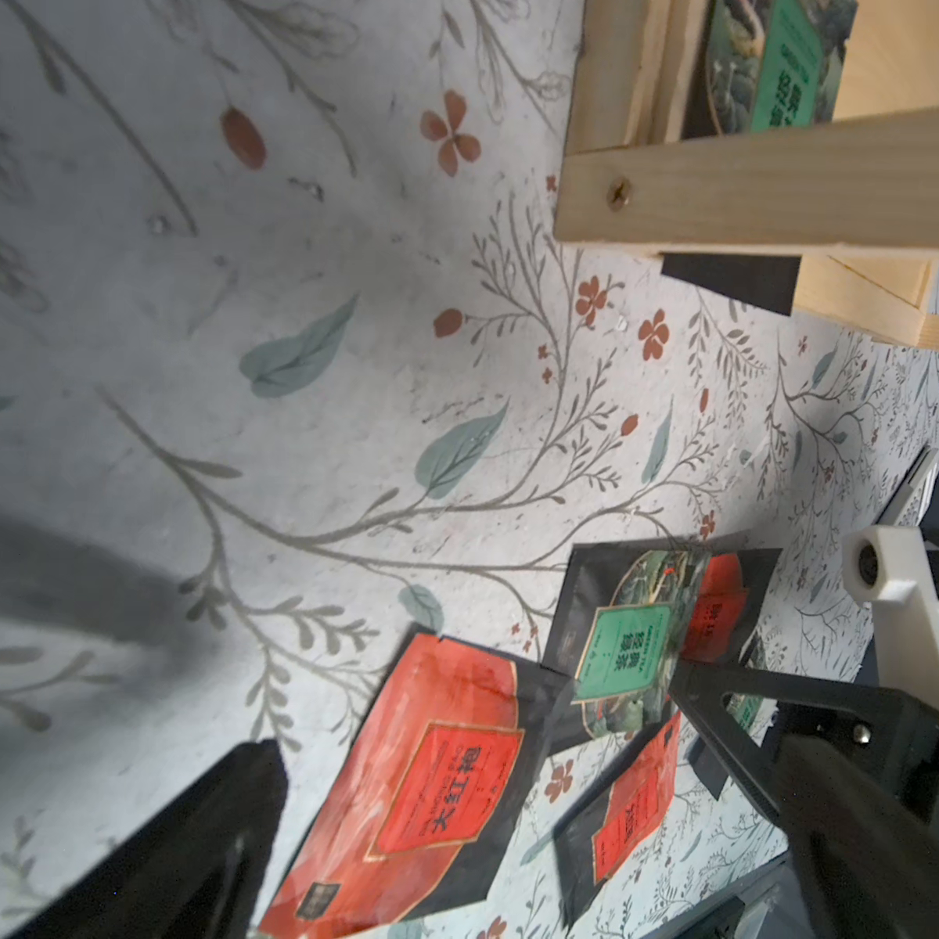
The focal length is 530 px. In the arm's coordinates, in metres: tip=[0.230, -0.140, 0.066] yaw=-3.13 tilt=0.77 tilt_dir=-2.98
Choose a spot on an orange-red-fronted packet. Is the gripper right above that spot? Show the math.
Orange-red-fronted packet: at (402, 852)
Going straight down, the gripper lands at: (376, 628)
Offset right in the image ≈ -0.001 m
Offset up in the image ≈ -0.074 m
Image right, in the arm's axes = (cos(yaw), sin(yaw)) = (cos(-3.13), sin(-3.13)) = (-1.000, -0.012)
Image up, in the arm's axes = (-sin(yaw), cos(yaw)) = (0.012, -1.000)
Move = offset right × image right + offset up × image up = -0.001 × (-1.000, -0.012) + (-0.074) × (0.012, -1.000) = (0.000, 0.074) m
New position = tip + move = (0.230, -0.140) + (0.000, 0.074) = (0.230, -0.066) m
Length of the move = √(0.000² + 0.074²) = 0.074 m
Lined up (within 0.02 m)? 0.074 ≥ 0.02, so no
